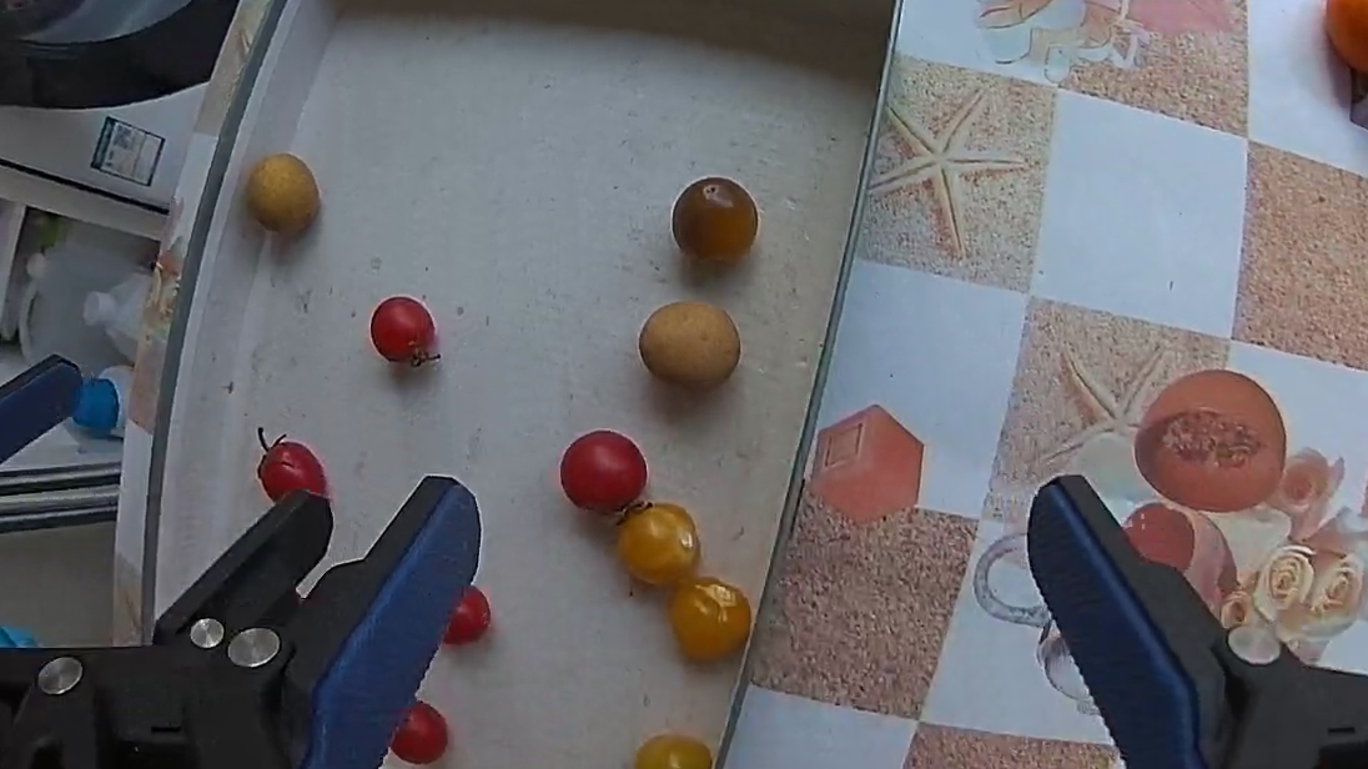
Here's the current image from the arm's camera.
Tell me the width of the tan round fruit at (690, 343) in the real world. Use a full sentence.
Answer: A gripper closing on the tan round fruit at (690, 343) needs an opening of about 2.5 centimeters.
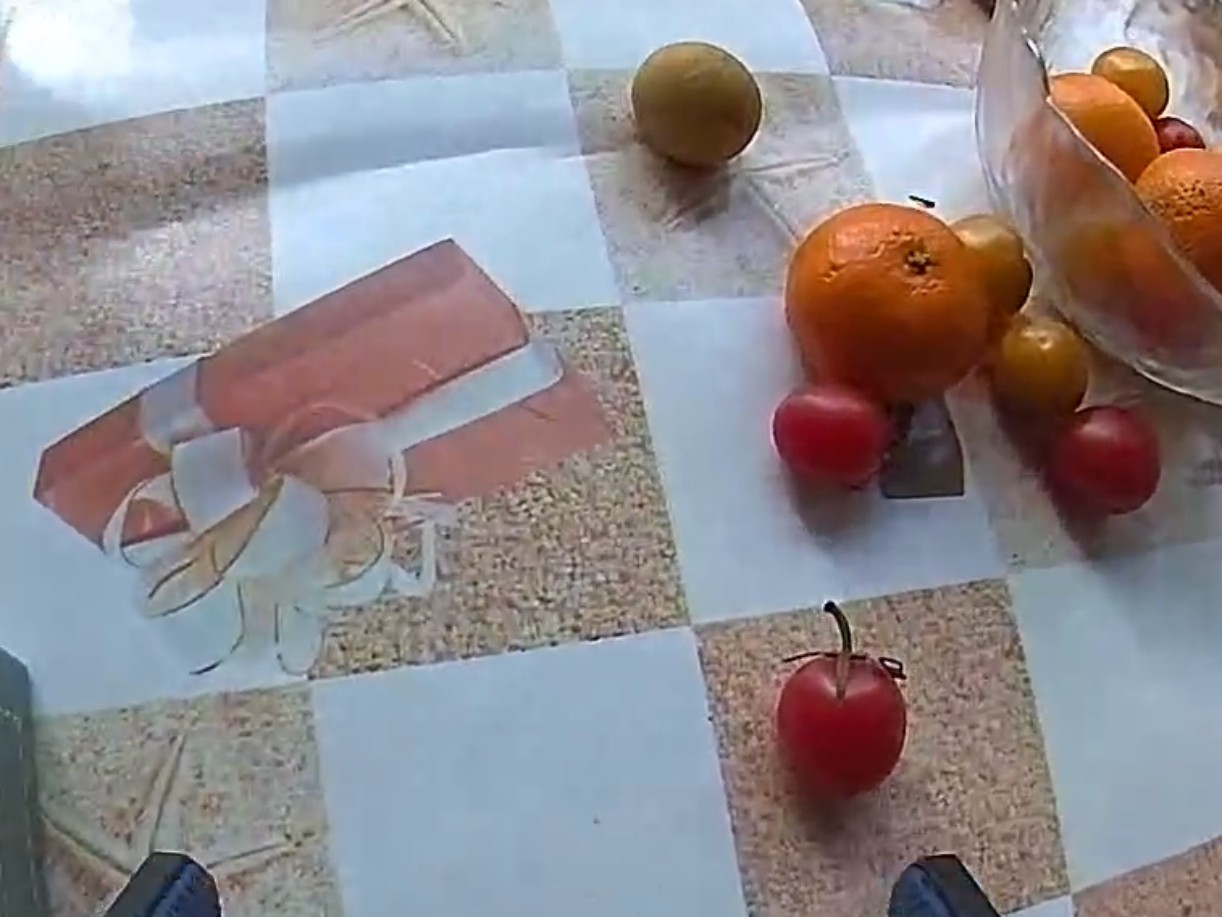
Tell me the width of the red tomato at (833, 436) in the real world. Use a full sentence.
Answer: A gripper closing on the red tomato at (833, 436) needs an opening of about 2.1 centimeters.
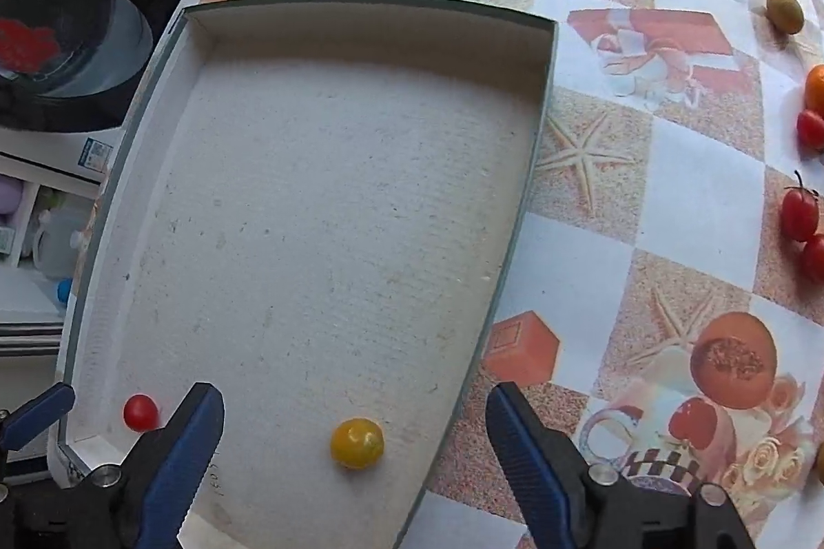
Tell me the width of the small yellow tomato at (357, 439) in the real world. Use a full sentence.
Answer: A gripper closing on the small yellow tomato at (357, 439) needs an opening of about 2.3 centimeters.
